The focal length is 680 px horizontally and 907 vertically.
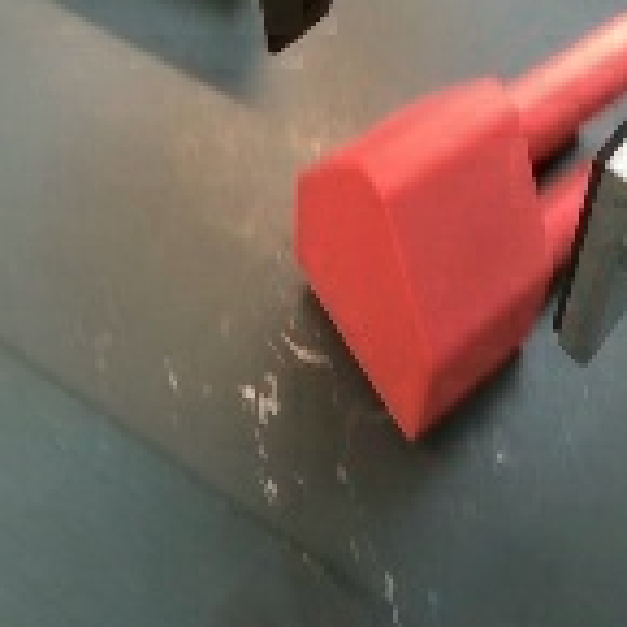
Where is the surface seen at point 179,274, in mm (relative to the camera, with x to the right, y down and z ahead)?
(-37, -8, 195)

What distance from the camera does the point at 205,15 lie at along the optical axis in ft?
0.79

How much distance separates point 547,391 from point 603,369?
17 millimetres

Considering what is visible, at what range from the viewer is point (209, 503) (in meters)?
0.16

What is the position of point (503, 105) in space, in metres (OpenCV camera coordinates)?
(0.044, -0.036, 0.151)

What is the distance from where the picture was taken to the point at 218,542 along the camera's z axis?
5.77 inches

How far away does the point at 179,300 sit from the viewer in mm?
192

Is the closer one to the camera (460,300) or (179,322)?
(460,300)

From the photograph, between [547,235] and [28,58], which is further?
[28,58]

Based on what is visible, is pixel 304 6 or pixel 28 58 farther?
pixel 28 58

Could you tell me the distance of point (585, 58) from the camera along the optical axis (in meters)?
0.17

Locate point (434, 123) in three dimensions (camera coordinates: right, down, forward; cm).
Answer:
(2.7, -3.2, 14.7)

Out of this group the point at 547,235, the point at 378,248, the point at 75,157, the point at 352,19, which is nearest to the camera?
the point at 378,248

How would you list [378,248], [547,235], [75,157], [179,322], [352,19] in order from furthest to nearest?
[352,19]
[75,157]
[179,322]
[547,235]
[378,248]

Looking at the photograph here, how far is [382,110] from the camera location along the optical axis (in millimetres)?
219

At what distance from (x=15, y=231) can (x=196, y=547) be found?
4.01 inches

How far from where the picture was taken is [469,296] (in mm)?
149

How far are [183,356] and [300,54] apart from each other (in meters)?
0.09

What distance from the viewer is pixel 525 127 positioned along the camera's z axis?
168mm

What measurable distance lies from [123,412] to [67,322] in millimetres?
28

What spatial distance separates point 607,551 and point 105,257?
0.15 metres

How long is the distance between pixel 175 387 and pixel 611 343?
0.389ft

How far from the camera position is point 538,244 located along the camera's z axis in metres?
0.16
